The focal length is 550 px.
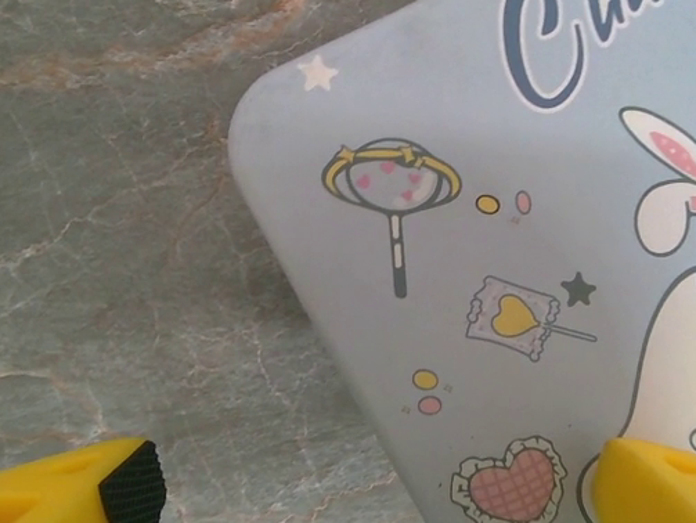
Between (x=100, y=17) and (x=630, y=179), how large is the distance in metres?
0.148

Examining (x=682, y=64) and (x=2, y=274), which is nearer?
(x=682, y=64)

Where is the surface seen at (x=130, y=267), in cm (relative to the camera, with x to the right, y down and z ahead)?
(-6.1, 0.2, 15.6)

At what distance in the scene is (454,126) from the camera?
0.297 ft

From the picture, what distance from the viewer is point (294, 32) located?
16.4 centimetres

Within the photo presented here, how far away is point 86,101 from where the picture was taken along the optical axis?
0.157 m

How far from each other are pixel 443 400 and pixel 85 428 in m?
0.111

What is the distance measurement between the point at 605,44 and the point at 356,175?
50mm

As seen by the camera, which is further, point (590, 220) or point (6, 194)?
point (6, 194)

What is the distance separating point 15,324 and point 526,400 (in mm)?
137

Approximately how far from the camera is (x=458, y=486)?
0.304 ft

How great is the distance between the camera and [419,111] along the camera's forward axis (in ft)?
0.296

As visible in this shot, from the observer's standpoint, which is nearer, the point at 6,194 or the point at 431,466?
the point at 431,466

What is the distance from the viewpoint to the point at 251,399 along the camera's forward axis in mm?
158

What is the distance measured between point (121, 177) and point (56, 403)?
65 millimetres

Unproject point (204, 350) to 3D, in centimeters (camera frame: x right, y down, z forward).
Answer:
(-4.1, 2.6, 15.7)

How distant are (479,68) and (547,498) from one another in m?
0.074

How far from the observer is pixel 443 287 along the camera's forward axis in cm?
9.0

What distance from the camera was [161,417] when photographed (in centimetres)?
15.5

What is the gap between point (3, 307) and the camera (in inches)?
5.99

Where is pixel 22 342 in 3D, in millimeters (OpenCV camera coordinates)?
(-89, 22, 152)
